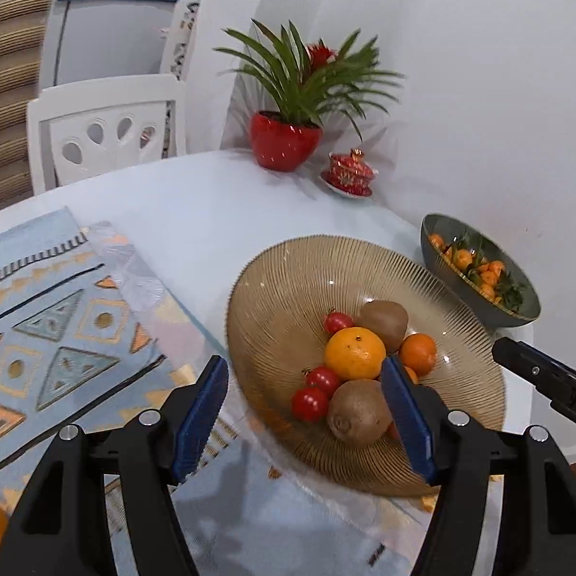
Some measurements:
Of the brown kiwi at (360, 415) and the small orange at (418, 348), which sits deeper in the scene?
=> the small orange
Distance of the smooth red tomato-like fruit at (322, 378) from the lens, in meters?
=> around 0.241 m
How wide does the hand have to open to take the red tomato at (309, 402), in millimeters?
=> around 29 mm
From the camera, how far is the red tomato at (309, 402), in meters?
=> around 0.218 m
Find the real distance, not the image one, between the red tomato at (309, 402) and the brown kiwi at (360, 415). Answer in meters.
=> around 0.041 m
